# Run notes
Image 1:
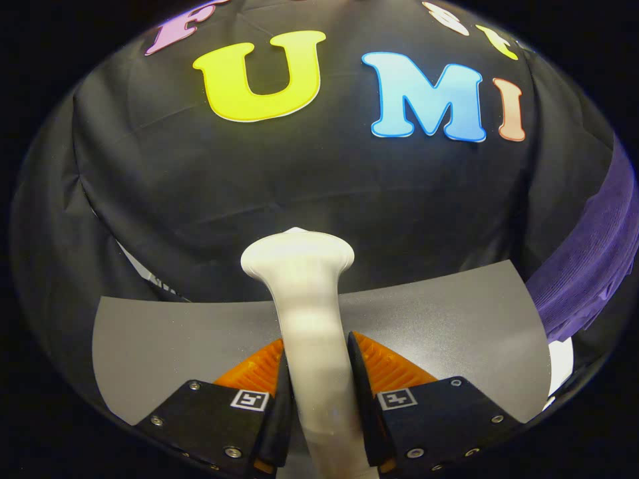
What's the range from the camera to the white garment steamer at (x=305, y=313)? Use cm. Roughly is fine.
12 cm

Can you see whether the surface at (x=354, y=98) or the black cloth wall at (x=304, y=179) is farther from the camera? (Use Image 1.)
the black cloth wall at (x=304, y=179)

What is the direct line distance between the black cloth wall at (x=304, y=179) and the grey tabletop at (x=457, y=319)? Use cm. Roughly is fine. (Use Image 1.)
50 cm

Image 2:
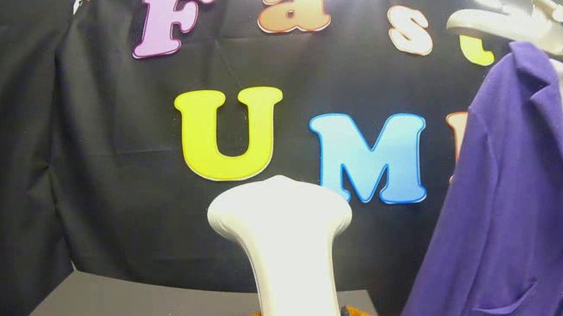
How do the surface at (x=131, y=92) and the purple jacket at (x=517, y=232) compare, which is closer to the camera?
the purple jacket at (x=517, y=232)

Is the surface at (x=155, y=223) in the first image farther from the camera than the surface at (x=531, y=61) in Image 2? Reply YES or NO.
YES

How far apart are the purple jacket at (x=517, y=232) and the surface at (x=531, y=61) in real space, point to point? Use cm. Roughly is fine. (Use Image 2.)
26 cm

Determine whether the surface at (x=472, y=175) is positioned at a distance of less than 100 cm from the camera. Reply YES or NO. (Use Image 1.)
YES

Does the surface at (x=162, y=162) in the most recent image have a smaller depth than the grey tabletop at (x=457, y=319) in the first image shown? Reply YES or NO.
NO

